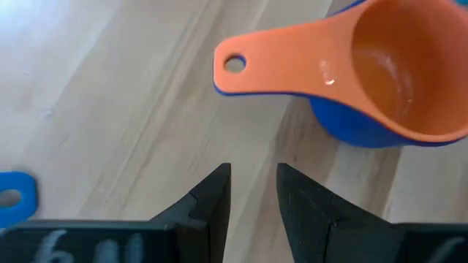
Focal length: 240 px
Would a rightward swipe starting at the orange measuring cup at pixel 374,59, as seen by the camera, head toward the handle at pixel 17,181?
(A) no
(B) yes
(A)
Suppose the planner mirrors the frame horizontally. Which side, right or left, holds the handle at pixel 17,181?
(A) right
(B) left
(A)
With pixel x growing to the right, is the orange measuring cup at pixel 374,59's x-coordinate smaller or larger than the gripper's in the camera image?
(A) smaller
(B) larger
(B)
